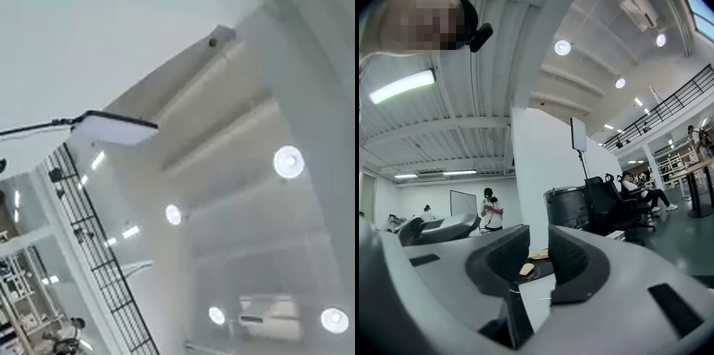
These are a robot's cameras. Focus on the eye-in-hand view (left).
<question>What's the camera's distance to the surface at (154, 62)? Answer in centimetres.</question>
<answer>305.9 centimetres</answer>
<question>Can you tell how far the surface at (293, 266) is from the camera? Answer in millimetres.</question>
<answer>4903 millimetres</answer>
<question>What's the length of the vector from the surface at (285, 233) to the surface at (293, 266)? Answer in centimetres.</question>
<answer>71.8 centimetres</answer>
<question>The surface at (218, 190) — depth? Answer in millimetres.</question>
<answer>6324 millimetres</answer>
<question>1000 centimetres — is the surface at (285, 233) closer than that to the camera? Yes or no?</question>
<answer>yes</answer>
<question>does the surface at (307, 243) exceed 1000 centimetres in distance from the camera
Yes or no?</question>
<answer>no</answer>
